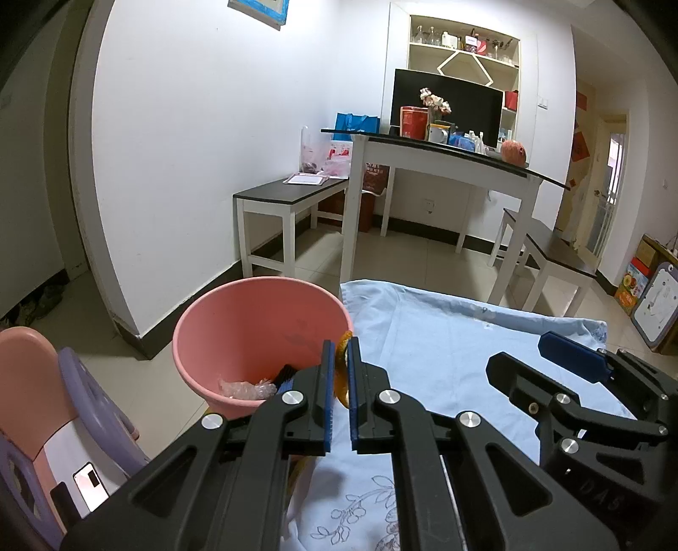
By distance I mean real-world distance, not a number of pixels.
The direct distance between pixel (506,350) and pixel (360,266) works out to 1.21 meters.
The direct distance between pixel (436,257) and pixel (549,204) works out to 1.10 meters.
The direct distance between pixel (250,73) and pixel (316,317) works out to 1.15 meters.
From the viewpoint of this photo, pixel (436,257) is 1.74 meters away.
